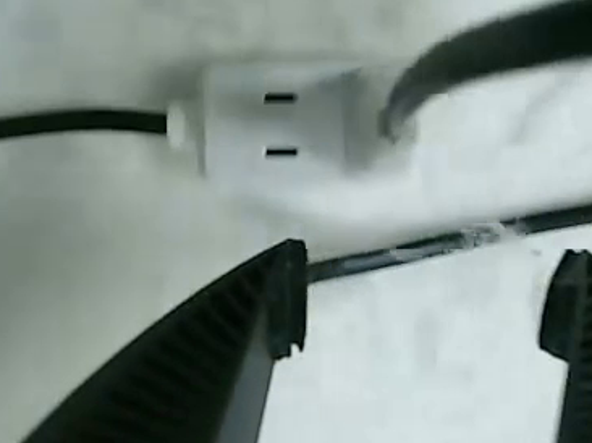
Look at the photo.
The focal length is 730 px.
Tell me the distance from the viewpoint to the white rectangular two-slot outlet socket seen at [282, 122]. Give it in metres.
The depth is 0.163 meters.
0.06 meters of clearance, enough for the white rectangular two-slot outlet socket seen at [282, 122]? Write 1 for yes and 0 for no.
1
